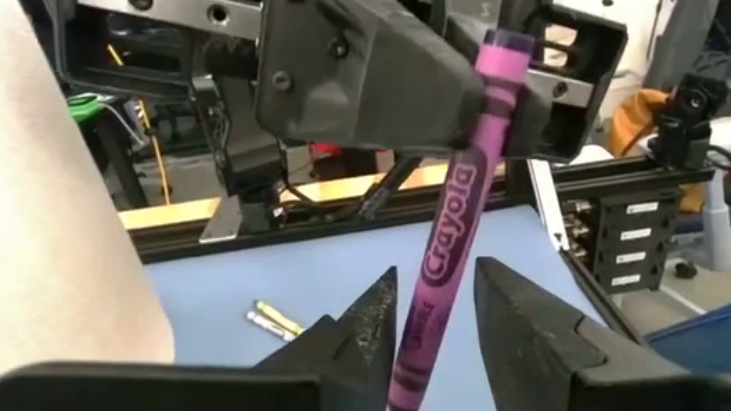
> How far back is the yellowish crayon seen at [276, 317] relative to the purple crayon seen at [446, 233], as seen by the camera (meters)?
Around 0.400 m.
> How far back is the spot at [274, 314] relative to the spot at [446, 354], as seen by the camera (meters)?
Around 0.082 m.
> How far back is the spot at [651, 32] relative to the spot at [602, 137], as seen by the camera (meters)?
Around 1.167 m.
> How far back is the spot at [172, 184] relative to the spot at [262, 11], as seen by the camera (meters)?
Around 2.406 m.
> Measure the straight-line distance from the yellowish crayon seen at [276, 317] to the purple crayon seen at [446, 233]. In meters, please.
Around 0.432 m.
> In this photo, does the spot at [278, 100] lie less than 0.3 m from the point the shot was taken from? Write 1 for yes and 0 for no.
1
> What is the true 3D distance from the spot at [278, 100] to the spot at [262, 11] (meters)?
Around 0.027 m.
> Between the spot at [651, 32] and the spot at [172, 184], what's the distance (meters)?
Around 2.924 m.
